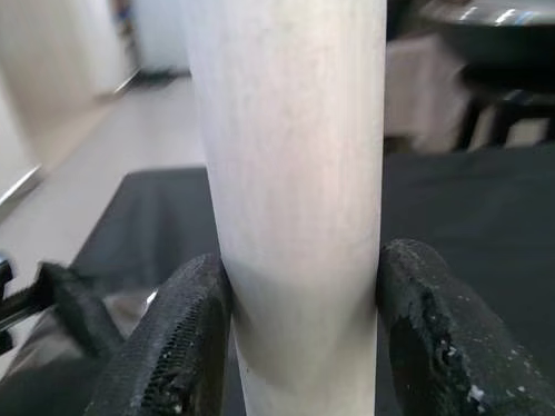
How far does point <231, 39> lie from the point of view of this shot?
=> Roughly 0.067 m.
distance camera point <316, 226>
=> Roughly 0.075 m.
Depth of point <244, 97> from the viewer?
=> Roughly 0.069 m.
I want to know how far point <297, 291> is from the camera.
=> Roughly 0.080 m.
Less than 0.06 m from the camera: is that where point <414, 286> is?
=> No.
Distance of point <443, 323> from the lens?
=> Roughly 0.065 m.
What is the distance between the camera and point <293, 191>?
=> Roughly 0.073 m.
